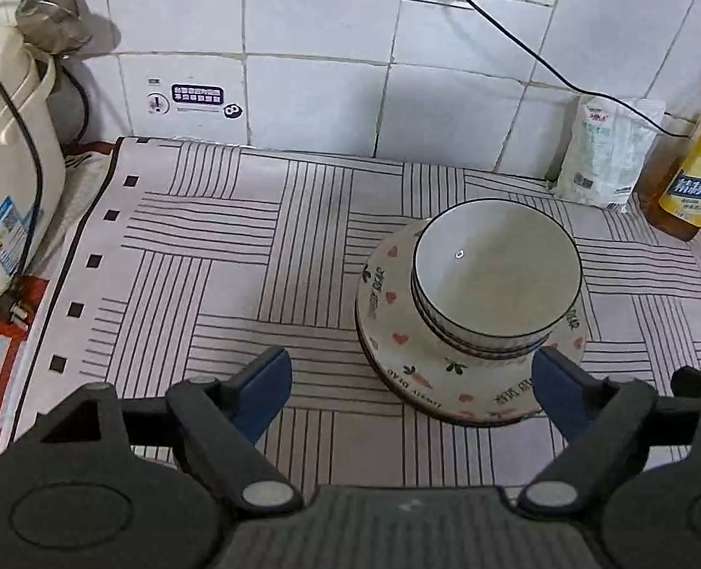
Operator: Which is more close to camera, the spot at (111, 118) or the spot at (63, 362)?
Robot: The spot at (63, 362).
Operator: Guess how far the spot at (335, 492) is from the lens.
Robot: 6.5 cm.
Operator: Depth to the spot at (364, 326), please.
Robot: 38.7 cm.
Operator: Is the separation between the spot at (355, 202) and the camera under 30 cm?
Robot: Nope.
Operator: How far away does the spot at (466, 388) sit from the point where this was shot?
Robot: 37.9 cm.
